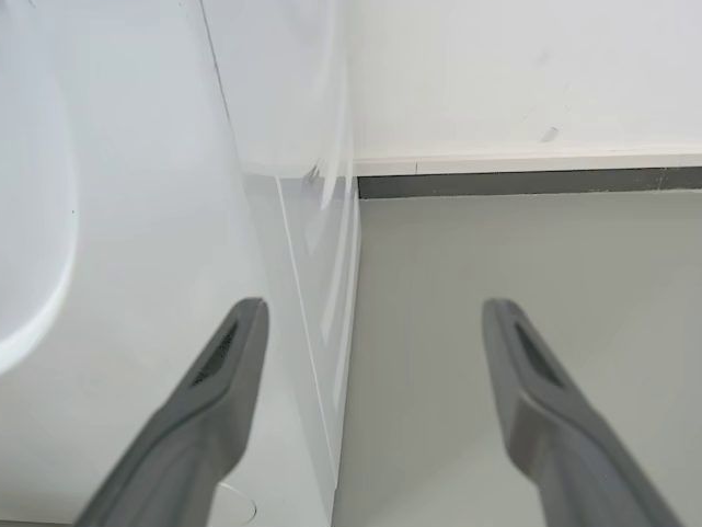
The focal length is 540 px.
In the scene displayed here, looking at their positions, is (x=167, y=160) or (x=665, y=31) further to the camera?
(x=665, y=31)

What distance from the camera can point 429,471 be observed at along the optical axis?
545 mm

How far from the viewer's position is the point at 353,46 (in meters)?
0.806

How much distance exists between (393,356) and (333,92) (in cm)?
32.0

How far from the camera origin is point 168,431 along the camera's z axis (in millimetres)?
78

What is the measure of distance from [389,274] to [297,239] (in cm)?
44.6

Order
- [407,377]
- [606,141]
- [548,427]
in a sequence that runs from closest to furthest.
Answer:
[548,427] → [407,377] → [606,141]

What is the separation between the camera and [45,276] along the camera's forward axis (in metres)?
0.307

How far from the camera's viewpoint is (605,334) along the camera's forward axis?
0.662 m

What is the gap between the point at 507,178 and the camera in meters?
0.897

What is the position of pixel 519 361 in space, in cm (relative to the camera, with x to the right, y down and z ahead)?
(2.9, 1.7, 9.2)

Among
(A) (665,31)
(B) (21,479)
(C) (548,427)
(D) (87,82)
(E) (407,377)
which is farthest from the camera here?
(A) (665,31)

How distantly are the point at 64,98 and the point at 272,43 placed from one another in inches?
4.83

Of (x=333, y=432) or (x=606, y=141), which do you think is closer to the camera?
(x=333, y=432)

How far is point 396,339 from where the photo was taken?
691 millimetres

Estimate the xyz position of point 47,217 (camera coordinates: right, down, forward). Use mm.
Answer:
(-159, -24, 285)

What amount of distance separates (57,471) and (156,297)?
241mm

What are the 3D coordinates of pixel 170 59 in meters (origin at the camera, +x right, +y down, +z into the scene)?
(-0.069, -0.078, 0.210)

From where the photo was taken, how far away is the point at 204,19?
0.205m

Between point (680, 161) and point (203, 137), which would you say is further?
point (680, 161)

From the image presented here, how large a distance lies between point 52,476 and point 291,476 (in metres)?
0.200

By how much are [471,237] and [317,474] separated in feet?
1.707

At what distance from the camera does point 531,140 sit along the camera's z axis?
857 mm
